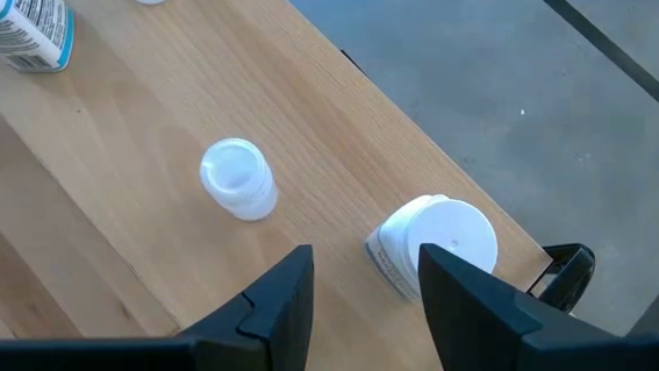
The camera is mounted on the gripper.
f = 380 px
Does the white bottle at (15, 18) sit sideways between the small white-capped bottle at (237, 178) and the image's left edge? yes
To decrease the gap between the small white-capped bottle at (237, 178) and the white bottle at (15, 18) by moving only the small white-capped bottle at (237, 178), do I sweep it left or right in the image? left
